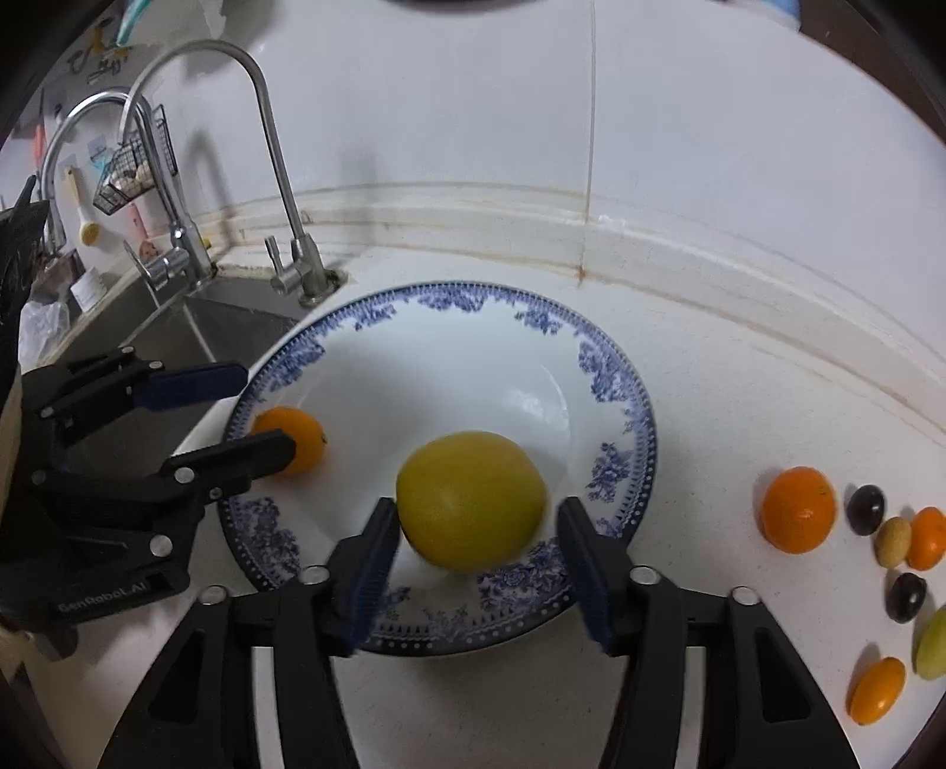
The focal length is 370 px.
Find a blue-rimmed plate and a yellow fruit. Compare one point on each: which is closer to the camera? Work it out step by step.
Blue-rimmed plate: pixel (615, 377), depth: about 17.8 cm
Yellow fruit: pixel (470, 500), depth: about 9.0 cm
Depths: 9.0 < 17.8
Closer: yellow fruit
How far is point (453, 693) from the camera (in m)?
0.10
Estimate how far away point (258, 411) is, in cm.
17.8
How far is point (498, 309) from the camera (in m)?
0.23
